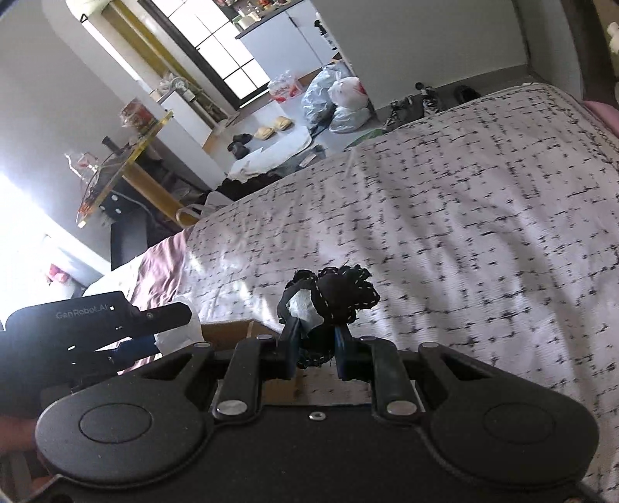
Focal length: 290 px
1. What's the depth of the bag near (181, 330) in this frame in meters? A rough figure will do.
About 0.18 metres.
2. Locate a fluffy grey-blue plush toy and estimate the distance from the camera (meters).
Not in this picture.
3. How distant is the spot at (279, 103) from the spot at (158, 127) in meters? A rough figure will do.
About 1.74 metres.
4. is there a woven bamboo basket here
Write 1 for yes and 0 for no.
0
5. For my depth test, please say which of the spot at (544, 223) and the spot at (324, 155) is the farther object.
The spot at (324, 155).
